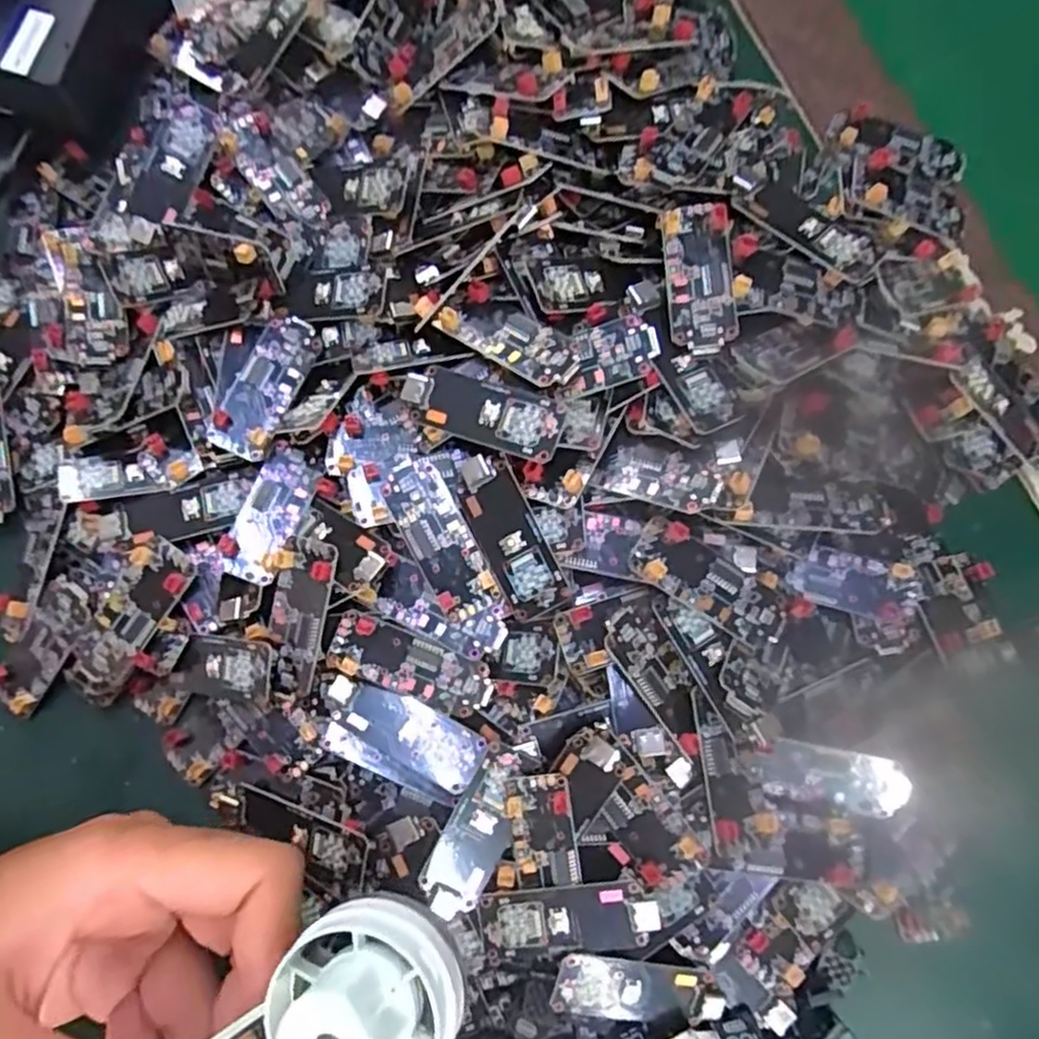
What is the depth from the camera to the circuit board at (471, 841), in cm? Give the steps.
Edge pixels: (511, 767), (430, 907)
Real size across the line of sight ≈ 4.8 cm
Apparent size = √((511 − 430)² + (907 − 767)²) = 162 px
Focal length ≈ 720 px
Depth = focal length × real size / apparent size = 720 × 4.8 / 162 = 21.3 cm
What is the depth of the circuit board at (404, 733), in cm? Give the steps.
Edge pixels: (324, 699), (476, 775)
Real size across the line of sight ≈ 5.2 cm
Apparent size = √((476 − 324)² + (775 − 699)²) = 170 px
Depth = focal length × real size / apparent size = 720 × 5.2 / 170 = 22.0 cm
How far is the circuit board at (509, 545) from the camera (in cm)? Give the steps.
Edge pixels: (466, 459), (549, 611)
Real size across the line of sight ≈ 5.3 cm
Apparent size = √((549 − 466)² + (611 − 459)²) = 173 px
Depth = focal length × real size / apparent size = 720 × 5.3 / 173 = 22.1 cm
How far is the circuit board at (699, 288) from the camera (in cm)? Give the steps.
Edge pixels: (692, 204), (708, 355)
Real size across the line of sight ≈ 4.6 cm
Apparent size = √((708 − 692)² + (355 − 204)²) = 152 px
Depth = focal length × real size / apparent size = 720 × 4.6 / 152 = 21.8 cm
